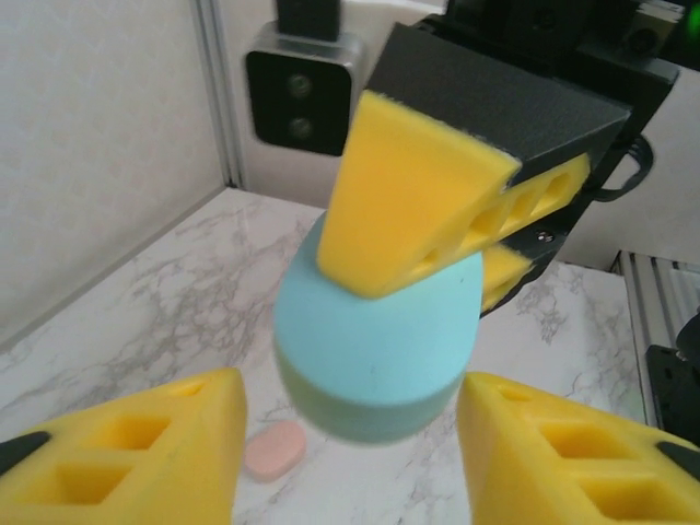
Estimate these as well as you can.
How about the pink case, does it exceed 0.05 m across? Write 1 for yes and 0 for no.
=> 1
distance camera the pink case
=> Maybe 0.404 m.
